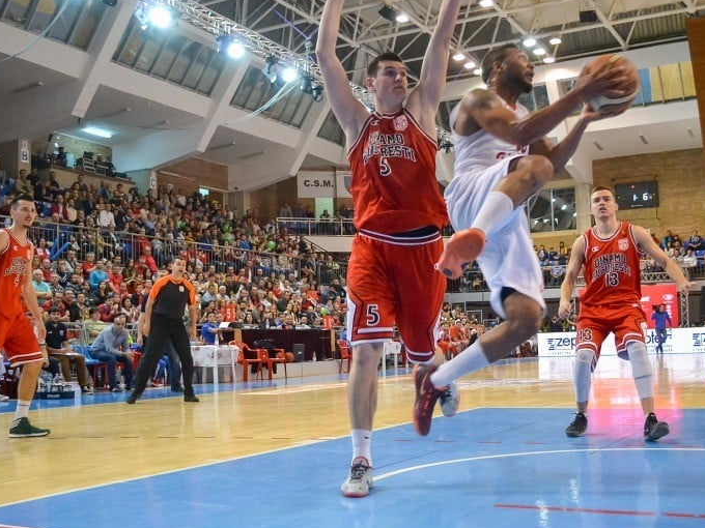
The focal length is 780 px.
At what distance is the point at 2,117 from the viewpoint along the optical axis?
26.1 meters

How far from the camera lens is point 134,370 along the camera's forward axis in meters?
15.2

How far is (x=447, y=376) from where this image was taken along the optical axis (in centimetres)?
385

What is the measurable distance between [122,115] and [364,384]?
2553cm

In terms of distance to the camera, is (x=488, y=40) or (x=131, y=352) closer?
(x=131, y=352)

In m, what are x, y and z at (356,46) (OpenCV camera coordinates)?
(0.15, -7.97, 28.66)

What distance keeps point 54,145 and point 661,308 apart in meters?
22.3

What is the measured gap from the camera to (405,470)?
442 centimetres

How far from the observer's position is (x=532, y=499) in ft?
11.2

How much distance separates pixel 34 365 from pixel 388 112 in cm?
449

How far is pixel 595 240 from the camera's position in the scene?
6271 millimetres

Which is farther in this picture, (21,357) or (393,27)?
(393,27)

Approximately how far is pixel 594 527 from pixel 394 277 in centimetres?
177

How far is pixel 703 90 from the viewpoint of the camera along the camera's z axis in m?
28.3

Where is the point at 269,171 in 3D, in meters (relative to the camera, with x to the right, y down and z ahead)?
(-3.65, -4.08, 34.65)

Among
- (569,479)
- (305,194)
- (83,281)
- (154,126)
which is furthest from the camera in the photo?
(305,194)

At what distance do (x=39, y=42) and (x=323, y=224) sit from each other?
16213 millimetres

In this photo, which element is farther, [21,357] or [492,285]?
[21,357]

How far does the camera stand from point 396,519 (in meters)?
3.15

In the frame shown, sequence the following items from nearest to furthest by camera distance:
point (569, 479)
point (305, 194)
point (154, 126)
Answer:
point (569, 479) < point (154, 126) < point (305, 194)

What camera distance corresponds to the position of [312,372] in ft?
66.1

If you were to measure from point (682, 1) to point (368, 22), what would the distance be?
11.5 meters

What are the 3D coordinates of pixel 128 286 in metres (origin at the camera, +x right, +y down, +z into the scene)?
(-5.01, 0.51, 17.76)
